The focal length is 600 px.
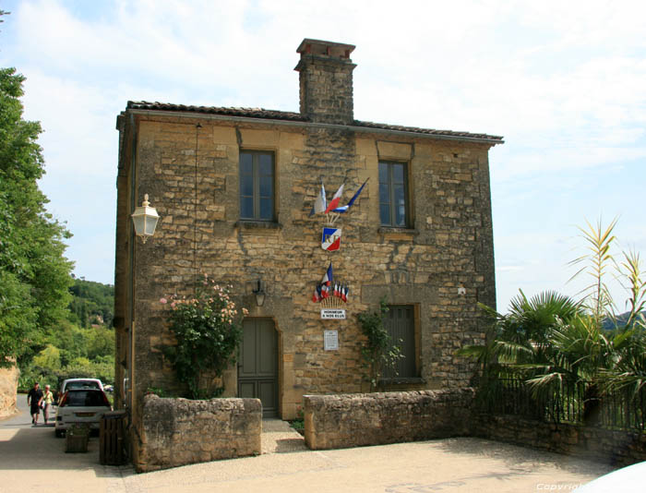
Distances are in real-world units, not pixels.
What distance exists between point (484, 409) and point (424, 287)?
2783mm

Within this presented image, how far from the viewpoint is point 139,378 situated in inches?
393

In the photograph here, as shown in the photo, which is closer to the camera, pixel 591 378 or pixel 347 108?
pixel 591 378

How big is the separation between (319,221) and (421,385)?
146 inches

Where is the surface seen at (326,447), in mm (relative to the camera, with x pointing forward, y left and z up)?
(9039, -48, -3005)

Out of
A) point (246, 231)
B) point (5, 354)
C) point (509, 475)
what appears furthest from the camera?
point (5, 354)

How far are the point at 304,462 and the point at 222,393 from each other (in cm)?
259

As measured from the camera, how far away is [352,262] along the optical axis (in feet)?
37.8

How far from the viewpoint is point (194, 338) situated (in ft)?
32.4

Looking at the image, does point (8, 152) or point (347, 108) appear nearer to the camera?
point (347, 108)

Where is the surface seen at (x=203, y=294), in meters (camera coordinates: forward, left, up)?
(10.38, 2.06, -0.83)

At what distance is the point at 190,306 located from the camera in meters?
10.1

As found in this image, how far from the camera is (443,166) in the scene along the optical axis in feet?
40.9

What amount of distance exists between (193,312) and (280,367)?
6.51 feet

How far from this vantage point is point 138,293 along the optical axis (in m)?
10.2

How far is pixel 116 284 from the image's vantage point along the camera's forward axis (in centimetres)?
1543

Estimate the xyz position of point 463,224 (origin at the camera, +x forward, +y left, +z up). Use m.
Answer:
(12.48, -2.91, 0.45)

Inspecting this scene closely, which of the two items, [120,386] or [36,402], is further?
[36,402]

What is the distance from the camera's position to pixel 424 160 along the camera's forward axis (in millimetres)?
12328

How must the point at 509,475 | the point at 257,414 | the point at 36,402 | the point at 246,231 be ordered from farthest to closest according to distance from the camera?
the point at 36,402 > the point at 246,231 > the point at 257,414 > the point at 509,475

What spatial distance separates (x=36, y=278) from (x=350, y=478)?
19.6 metres

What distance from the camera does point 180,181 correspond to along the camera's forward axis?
35.2 feet

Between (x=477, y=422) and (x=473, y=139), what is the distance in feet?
18.8
